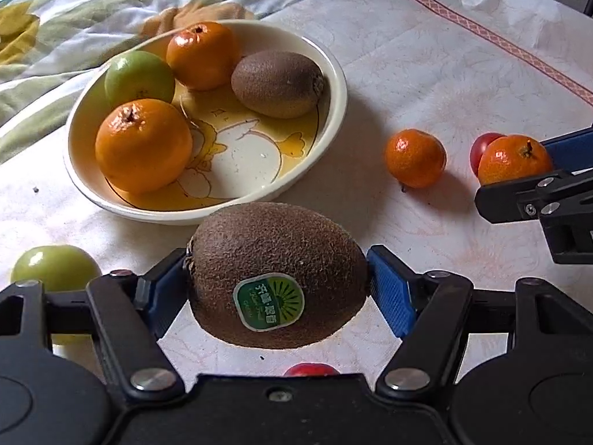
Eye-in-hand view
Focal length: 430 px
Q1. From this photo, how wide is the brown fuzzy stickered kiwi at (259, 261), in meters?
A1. ~0.055 m.

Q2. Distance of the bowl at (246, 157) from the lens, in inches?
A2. ~11.2 in.

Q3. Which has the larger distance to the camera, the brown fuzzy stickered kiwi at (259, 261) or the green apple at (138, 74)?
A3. The green apple.

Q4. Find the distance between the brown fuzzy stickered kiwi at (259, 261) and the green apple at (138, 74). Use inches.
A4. ~8.3 in.

